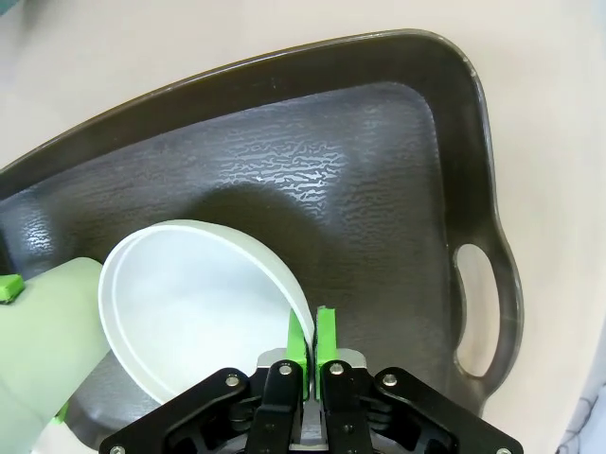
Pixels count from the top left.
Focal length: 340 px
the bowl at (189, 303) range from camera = 17.3cm
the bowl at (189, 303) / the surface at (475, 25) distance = 20.8cm
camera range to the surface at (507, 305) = 14.4cm
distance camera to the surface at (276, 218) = 18.1cm
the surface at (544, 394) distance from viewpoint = 20.0cm
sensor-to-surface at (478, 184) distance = 14.2cm
